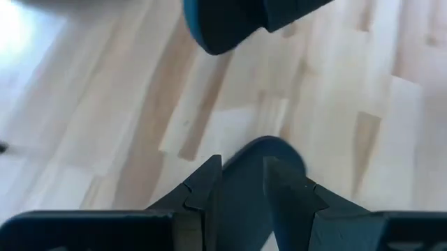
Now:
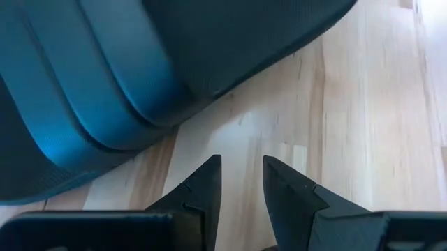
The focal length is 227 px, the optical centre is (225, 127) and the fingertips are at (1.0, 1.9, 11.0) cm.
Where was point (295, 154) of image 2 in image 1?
[281, 104]
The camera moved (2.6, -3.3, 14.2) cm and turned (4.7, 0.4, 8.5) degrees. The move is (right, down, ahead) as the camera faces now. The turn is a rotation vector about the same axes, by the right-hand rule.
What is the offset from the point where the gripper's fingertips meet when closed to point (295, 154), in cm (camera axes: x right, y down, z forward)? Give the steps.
In image 1: (281, 104)
Lens distortion: small
Without the rotation = (281, 104) rotated by (-4.7, -0.4, -8.5) degrees = (276, 115)
Parallax in y = 115 - 154 = -39 px
Pixels from centre = 115 - 127 = -12 px
Depth = (focal length × move down - pixels from centre × move ahead) / parallax = (227 × (-3.3) - (-12) × 14.2) / (-39) = (-749.1 - (-170.4)) / (-39) = -578.7 / (-39) = 14.8 cm
Right of the camera = (x - centre x) × depth / focal length = (295 - 225) × 14.8 / 227 = 4.6 cm
Down from the camera = (y - centre y) × depth / focal length = (154 - 127) × 14.8 / 227 = 1.8 cm
From the fingertips = (right, down, depth) - fingertips = (4.6, 1.8, 14.8) - (1.0, 1.9, 11.0) = (3.6, -0.1, 3.8) cm
Between the fingers? no
